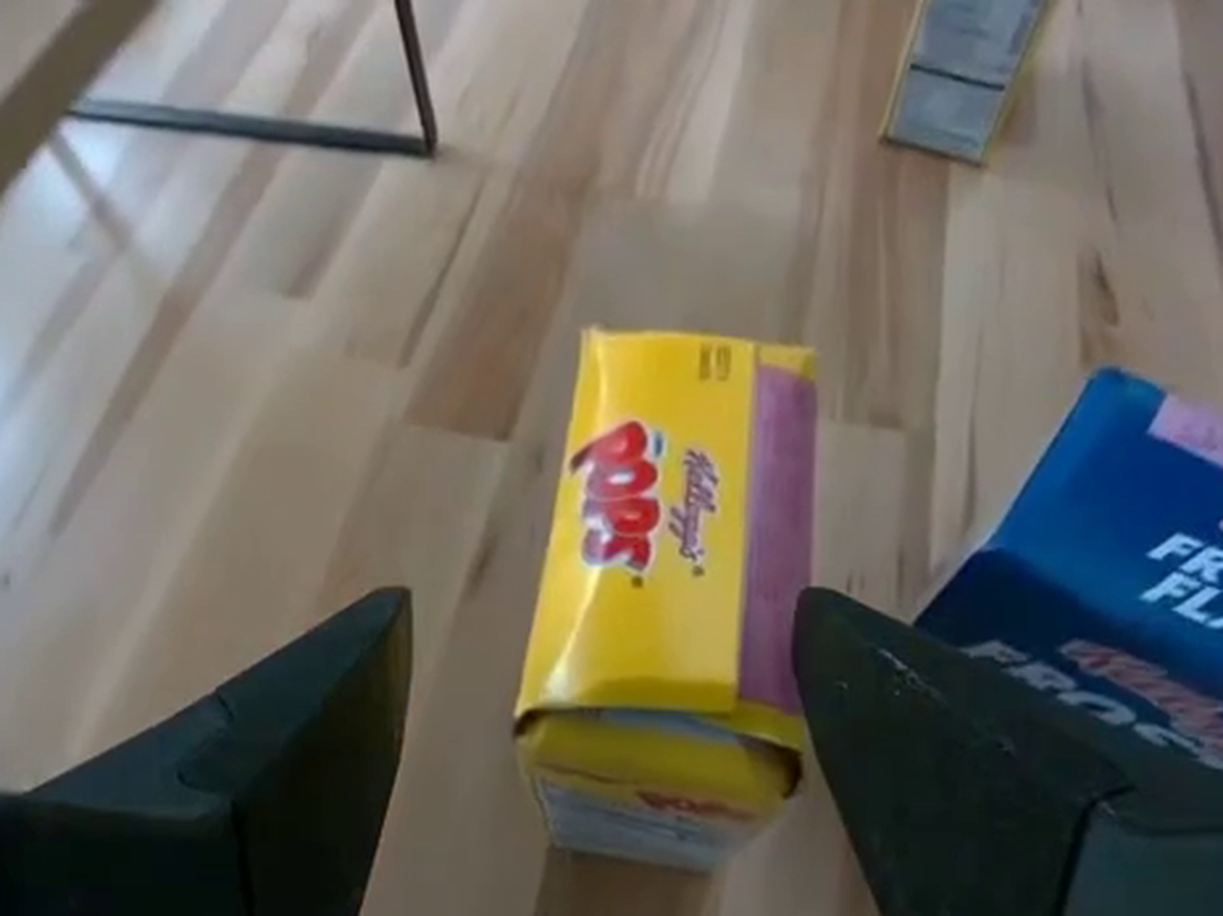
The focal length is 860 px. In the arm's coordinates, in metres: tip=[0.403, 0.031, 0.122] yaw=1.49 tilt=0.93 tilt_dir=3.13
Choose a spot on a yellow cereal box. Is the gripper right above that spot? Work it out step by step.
Yellow cereal box: pixel (669, 580)
Going straight down, the gripper lands at: (616, 646)
Offset right in the picture ≈ 0.007 m
Offset up in the picture ≈ 0.009 m
Picture right, in the arm's axes = (cos(yaw), sin(yaw)) = (cos(1.49), sin(1.49)) = (0.081, 0.997)
Picture up, in the arm's axes = (-sin(yaw), cos(yaw)) = (-0.997, 0.081)
Move = offset right × picture right + offset up × picture up = 0.007 × (0.081, 0.997) + 0.009 × (-0.997, 0.081) = (-0.008, 0.008) m
New position = tip + move = (0.403, 0.031) + (-0.008, 0.008) = (0.395, 0.039) m
Length of the move = √((-0.008)² + 0.008²) = 0.011 m
Lined up (within 0.02 m)? 0.011 < 0.02, so yes
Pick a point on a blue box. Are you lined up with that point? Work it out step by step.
Blue box: pixel (1163, 633)
Going straight down, the gripper lands at: (616, 646)
Offset right in the picture ≈ 0.073 m
Offset up in the picture ≈ 0.001 m
Picture right, in the arm's axes = (cos(yaw), sin(yaw)) = (cos(1.49), sin(1.49)) = (0.081, 0.997)
Picture up, in the arm's axes = (-sin(yaw), cos(yaw)) = (-0.997, 0.081)
Move = offset right × picture right + offset up × picture up = 0.073 × (0.081, 0.997) + 0.001 × (-0.997, 0.081) = (0.005, 0.073) m
New position = tip + move = (0.403, 0.031) + (0.005, 0.073) = (0.408, 0.104) m
Length of the move = √(0.005² + 0.073²) = 0.073 m
Lined up (within 0.02 m)? 0.073 ≥ 0.02, so no
